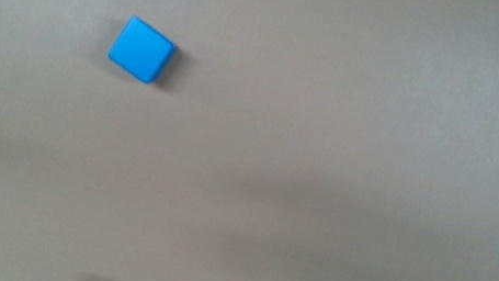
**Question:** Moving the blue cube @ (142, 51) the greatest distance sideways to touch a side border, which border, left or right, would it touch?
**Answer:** right

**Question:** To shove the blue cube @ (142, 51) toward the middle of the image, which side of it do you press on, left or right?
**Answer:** left

